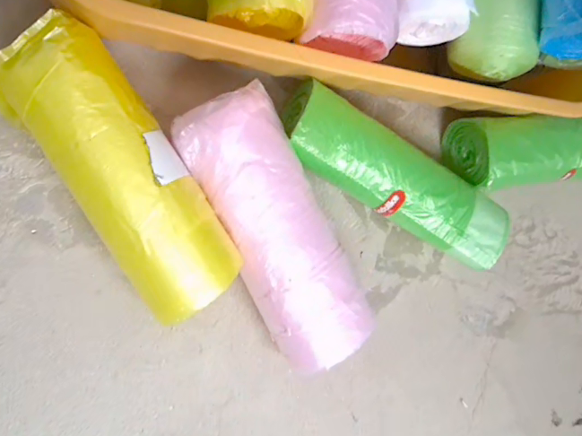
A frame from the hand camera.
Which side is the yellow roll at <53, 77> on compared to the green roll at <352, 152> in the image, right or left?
left
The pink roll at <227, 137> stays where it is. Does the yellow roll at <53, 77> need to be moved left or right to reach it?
right
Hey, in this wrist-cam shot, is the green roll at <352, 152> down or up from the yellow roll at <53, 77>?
down
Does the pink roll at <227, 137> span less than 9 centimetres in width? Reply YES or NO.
YES
